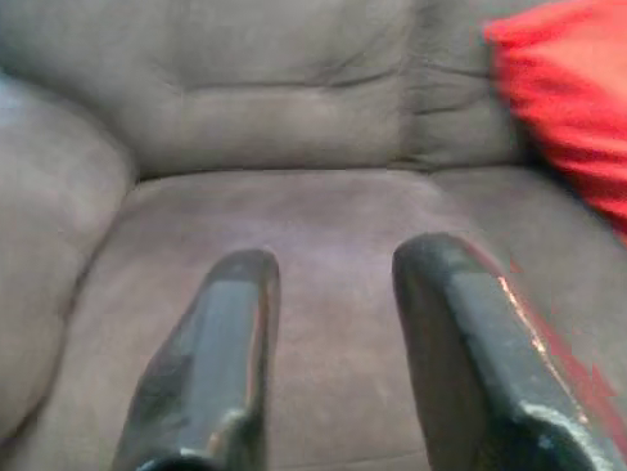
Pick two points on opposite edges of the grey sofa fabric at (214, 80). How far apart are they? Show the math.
Actual span ≈ 58.0 cm
Edge pixels: (31, 80), (407, 80)
Span in the image = 407 - 31 = 376 px
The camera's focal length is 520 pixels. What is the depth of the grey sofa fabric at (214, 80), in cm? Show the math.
Distance = focal length × actual span / span in the image = 520 × 58.0 / 376 = 80.2 cm
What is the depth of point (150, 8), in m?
0.747
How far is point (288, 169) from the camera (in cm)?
82.9
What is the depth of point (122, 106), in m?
0.778
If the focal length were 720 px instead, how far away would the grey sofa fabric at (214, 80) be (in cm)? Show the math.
Distance = focal length × actual span / span in the image = 720 × 58.0 / 376 = 111.1 cm
